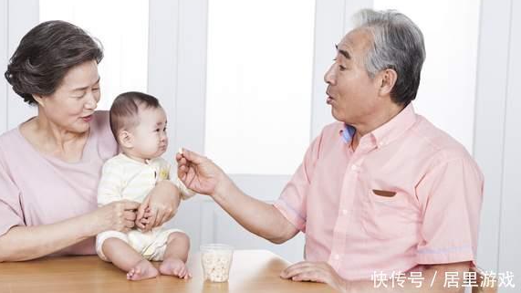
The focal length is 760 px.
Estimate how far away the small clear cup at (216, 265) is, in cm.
180.5
